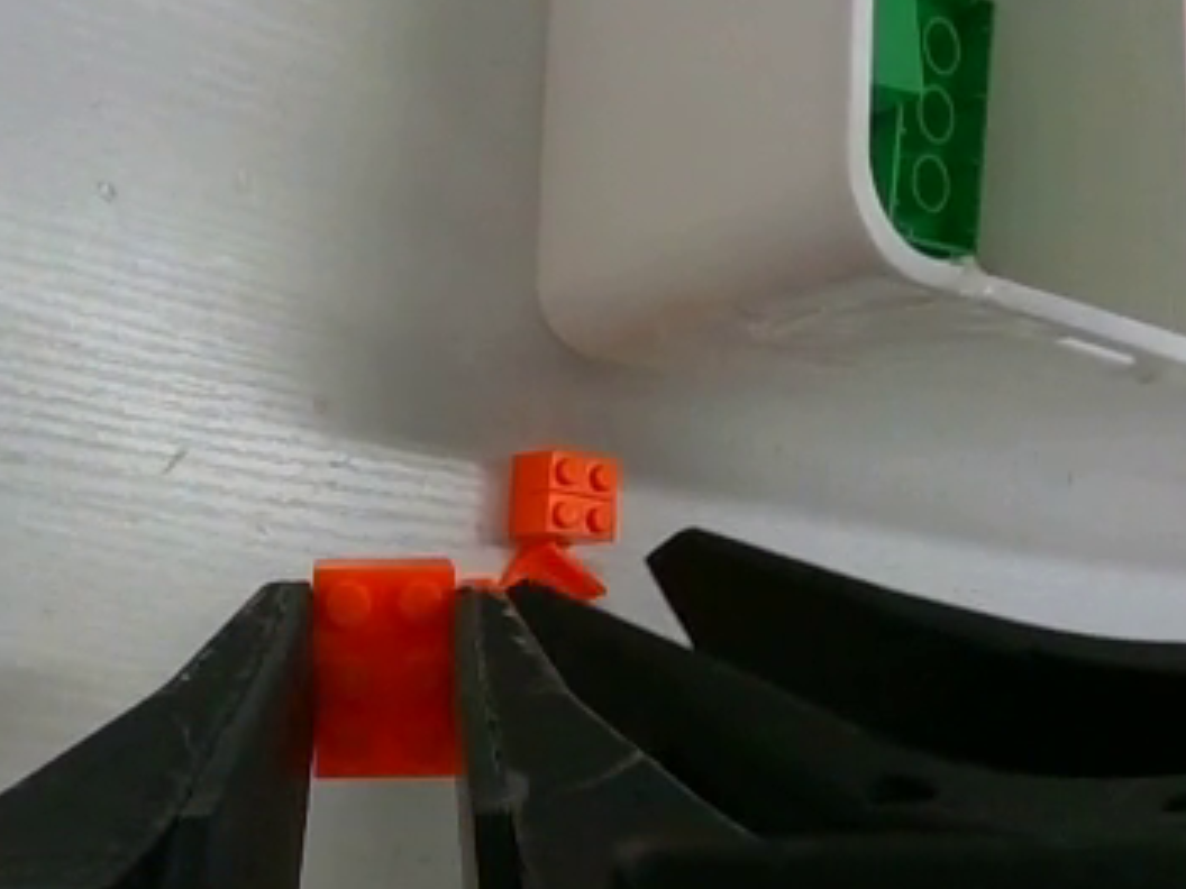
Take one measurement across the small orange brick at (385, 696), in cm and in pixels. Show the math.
Physical span ≈ 2.4 cm
Edge pixels: (383, 564), (387, 776)
Apparent span = √((387 - 383)² + (776 - 564)²) = 212 px
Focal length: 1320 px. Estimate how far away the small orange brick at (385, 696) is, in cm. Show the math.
Depth = focal length · physical span / apparent span = 1320 · 2.4 / 212 = 14.9 cm
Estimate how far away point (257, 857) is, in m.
0.10
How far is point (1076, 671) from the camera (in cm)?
19.2
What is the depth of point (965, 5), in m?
0.30
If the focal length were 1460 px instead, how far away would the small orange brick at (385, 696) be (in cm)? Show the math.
Depth = focal length · physical span / apparent span = 1460 · 2.4 / 212 = 16.5 cm
